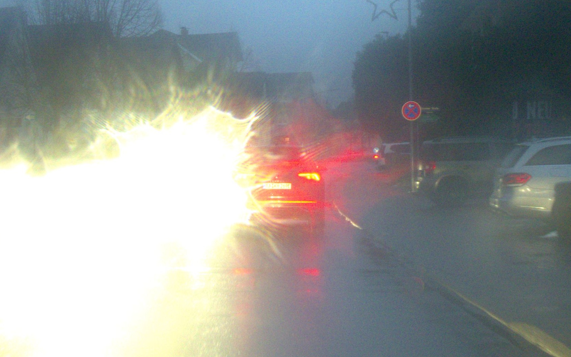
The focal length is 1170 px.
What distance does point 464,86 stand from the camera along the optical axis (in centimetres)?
3778

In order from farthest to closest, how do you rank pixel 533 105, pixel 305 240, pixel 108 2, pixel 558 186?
pixel 108 2
pixel 533 105
pixel 305 240
pixel 558 186

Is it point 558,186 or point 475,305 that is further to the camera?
point 558,186

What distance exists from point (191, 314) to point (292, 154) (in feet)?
34.0

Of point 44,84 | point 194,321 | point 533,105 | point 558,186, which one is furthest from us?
point 44,84

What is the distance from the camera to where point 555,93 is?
3462cm

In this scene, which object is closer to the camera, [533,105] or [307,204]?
[307,204]

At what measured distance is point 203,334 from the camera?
976 cm

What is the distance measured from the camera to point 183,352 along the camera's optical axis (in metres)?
8.74

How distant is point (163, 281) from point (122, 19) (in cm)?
3706

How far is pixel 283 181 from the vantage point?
21064 millimetres

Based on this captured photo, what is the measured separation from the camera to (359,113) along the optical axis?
36848 millimetres

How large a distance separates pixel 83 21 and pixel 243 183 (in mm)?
28489

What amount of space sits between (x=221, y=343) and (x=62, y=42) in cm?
3864

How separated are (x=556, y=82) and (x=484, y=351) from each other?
28.0 metres

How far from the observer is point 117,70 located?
47.3 metres

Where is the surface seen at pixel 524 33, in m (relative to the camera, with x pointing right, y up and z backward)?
(7.37, 4.45, -36.06)

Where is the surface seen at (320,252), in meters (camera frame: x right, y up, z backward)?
(0.62, -1.31, -20.93)

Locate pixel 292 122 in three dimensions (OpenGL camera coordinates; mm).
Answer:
(116, 987, -20998)

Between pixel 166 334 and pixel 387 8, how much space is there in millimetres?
28038

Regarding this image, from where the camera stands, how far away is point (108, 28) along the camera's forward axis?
47646 millimetres

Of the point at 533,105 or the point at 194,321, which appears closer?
the point at 194,321

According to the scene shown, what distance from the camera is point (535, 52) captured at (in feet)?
119
